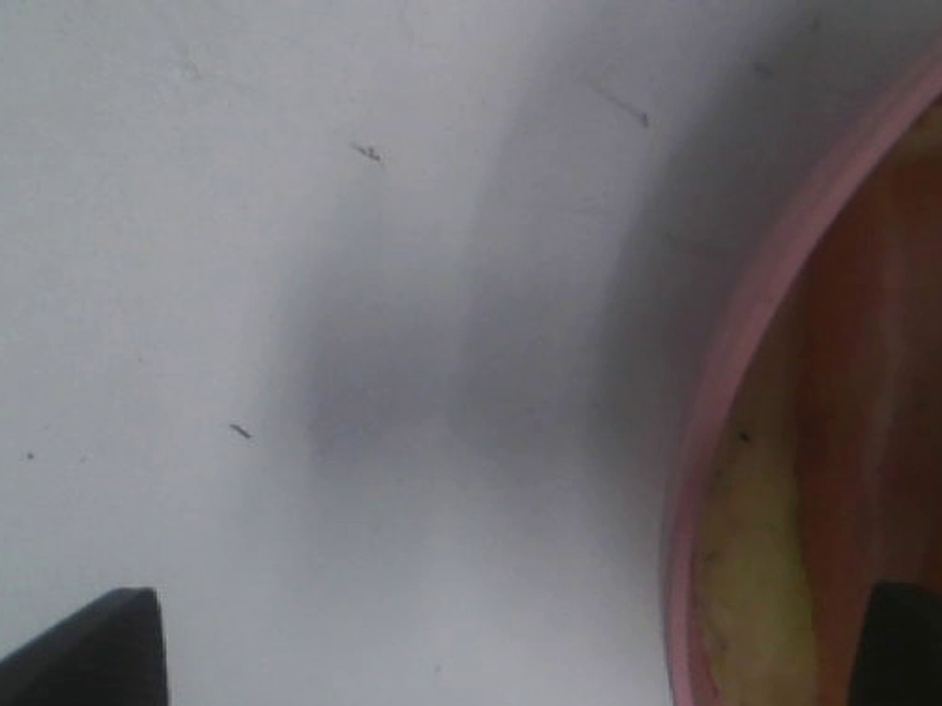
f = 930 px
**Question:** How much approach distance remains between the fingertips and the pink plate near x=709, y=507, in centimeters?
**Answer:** ~4.5 cm

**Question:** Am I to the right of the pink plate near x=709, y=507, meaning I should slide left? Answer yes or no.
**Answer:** no

